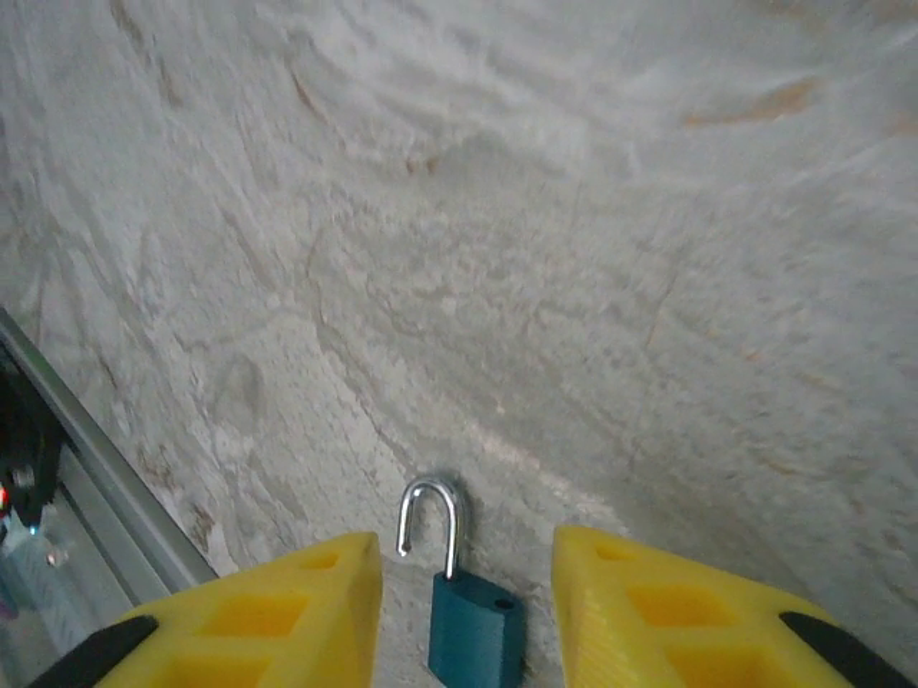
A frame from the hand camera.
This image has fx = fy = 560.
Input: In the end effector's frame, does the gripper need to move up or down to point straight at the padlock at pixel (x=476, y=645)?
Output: down
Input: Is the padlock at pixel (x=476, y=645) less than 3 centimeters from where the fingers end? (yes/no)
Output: no
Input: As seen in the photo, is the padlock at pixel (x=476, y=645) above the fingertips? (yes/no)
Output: no
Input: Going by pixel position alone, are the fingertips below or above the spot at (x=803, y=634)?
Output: above
